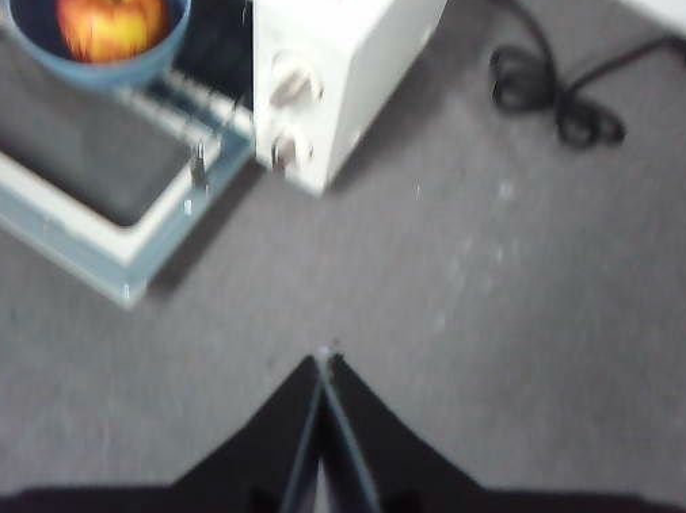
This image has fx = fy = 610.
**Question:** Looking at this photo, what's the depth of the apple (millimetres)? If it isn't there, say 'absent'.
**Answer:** 389 mm

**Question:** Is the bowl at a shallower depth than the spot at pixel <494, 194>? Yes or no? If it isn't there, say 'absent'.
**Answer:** Yes

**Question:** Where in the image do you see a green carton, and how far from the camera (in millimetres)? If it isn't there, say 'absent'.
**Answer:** absent

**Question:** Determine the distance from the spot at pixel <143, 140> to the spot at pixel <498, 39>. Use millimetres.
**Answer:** 365 mm

